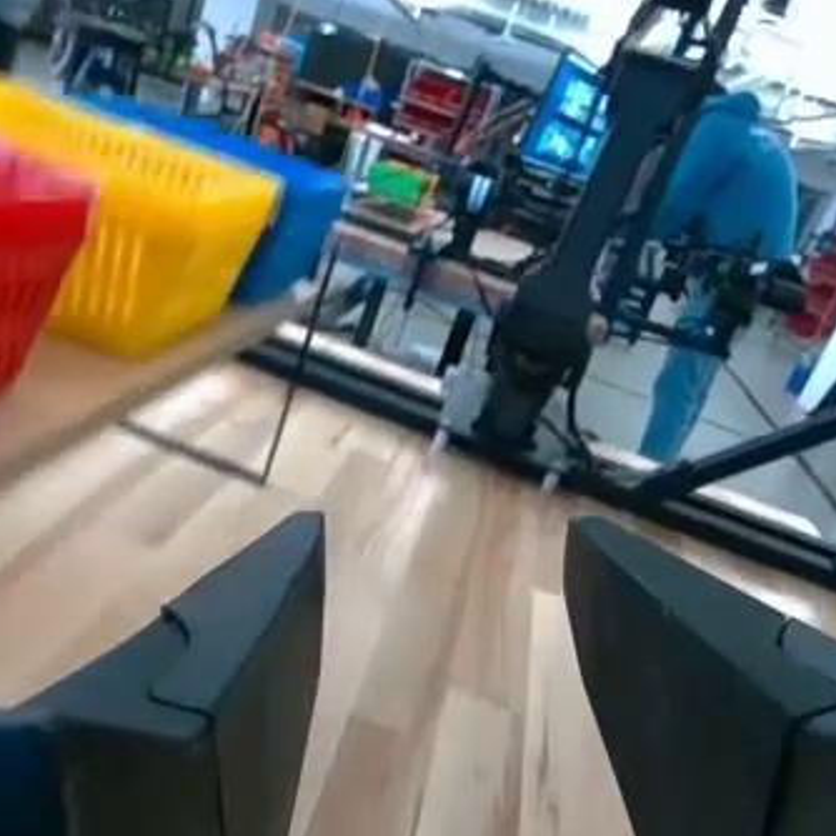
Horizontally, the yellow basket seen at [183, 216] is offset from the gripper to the left.
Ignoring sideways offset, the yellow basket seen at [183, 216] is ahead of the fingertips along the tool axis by 20 cm.
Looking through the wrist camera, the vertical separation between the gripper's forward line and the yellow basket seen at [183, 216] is 2 cm up.
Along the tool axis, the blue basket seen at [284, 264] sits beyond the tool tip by 35 cm.
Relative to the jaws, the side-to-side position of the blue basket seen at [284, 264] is 7 cm to the left.
